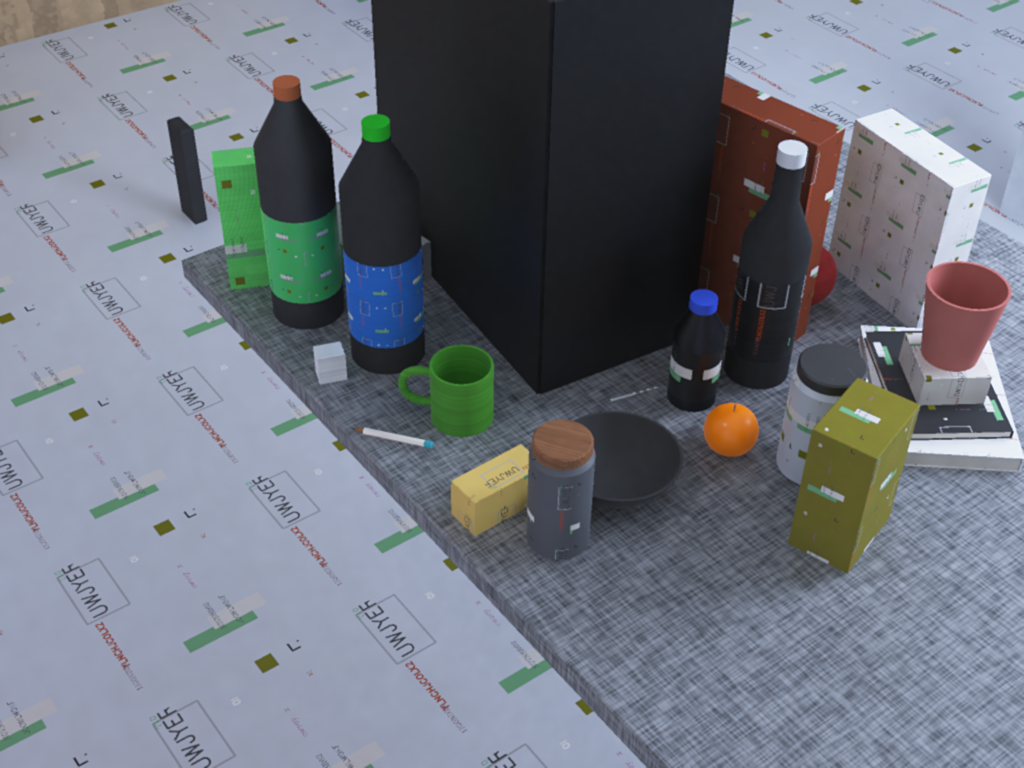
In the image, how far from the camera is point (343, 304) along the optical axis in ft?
5.631

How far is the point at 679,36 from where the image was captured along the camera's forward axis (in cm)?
139.6

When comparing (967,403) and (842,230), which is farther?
(842,230)

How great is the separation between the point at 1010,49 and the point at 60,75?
2649 mm

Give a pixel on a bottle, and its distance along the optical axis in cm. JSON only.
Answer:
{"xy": [770, 280], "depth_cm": 152.0}

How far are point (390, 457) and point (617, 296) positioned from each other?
31.4cm

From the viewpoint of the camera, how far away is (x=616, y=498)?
1.478 metres

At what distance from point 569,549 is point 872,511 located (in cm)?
30.3

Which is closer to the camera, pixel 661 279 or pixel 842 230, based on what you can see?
pixel 661 279

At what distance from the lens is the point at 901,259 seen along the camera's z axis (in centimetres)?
168.4

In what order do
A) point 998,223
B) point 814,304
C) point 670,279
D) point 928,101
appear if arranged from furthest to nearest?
1. point 928,101
2. point 998,223
3. point 814,304
4. point 670,279

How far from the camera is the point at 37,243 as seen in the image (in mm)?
3186

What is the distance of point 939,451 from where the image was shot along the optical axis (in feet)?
4.973

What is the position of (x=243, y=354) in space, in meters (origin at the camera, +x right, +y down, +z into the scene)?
(-0.557, -0.061, 2.898)

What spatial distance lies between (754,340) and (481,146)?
37.6cm

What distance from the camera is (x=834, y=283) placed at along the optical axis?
1.714m

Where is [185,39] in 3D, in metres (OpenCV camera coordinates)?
(-0.922, -0.973, 3.944)

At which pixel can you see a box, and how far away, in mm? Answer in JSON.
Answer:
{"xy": [852, 473], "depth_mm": 1331}

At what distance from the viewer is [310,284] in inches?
64.96
